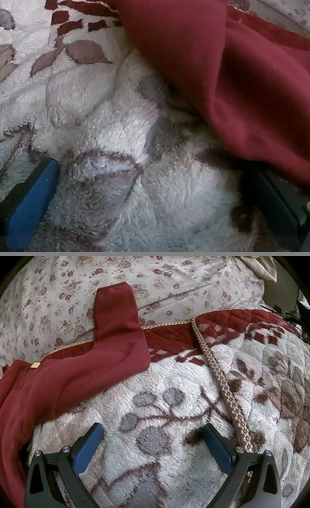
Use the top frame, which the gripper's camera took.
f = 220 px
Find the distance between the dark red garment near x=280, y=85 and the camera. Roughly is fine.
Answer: In this image, the depth of the dark red garment near x=280, y=85 is roughly 11 centimeters.
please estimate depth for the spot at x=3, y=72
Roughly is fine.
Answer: The depth of the spot at x=3, y=72 is 16 centimeters.
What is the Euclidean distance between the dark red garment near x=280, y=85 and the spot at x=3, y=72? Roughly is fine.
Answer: The dark red garment near x=280, y=85 and the spot at x=3, y=72 sit about 22 centimeters from each other.
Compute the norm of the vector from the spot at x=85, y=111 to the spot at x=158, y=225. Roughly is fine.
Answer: A straight line from the spot at x=85, y=111 to the spot at x=158, y=225 would be 8 centimeters long.
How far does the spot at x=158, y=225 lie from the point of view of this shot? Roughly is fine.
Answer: Along the camera's viewing axis, the spot at x=158, y=225 is 9 centimeters out.
